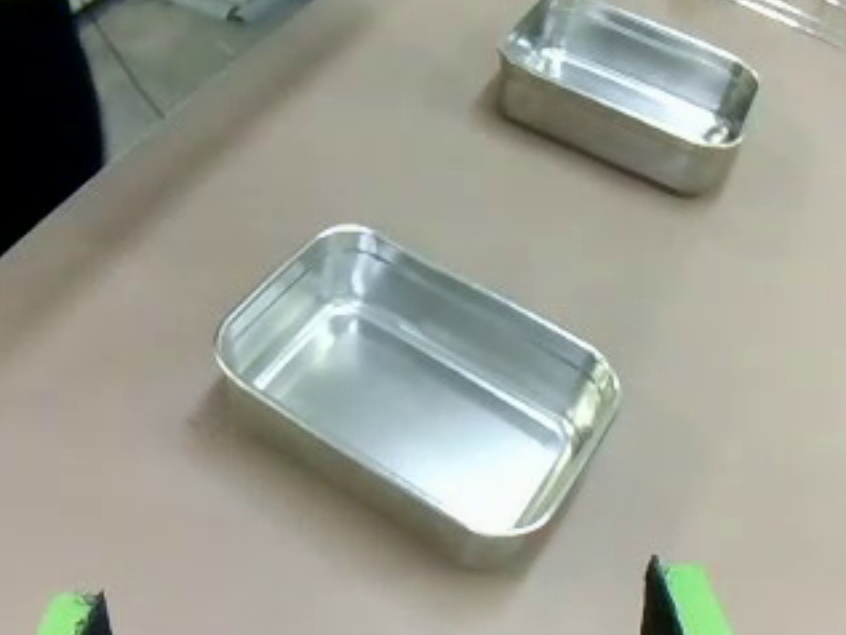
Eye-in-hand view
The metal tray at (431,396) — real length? My estimate is 19.3 centimeters.
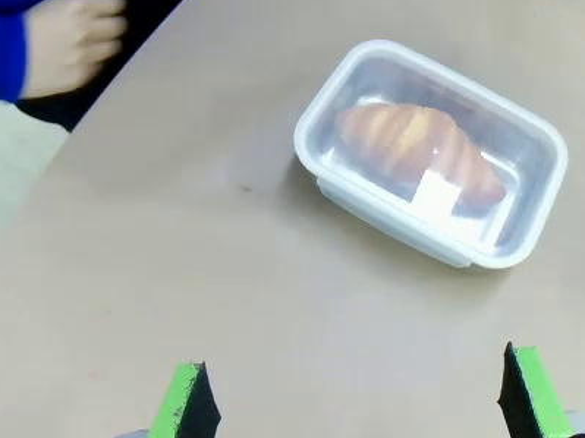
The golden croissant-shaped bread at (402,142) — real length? My estimate is 13.2 centimeters.
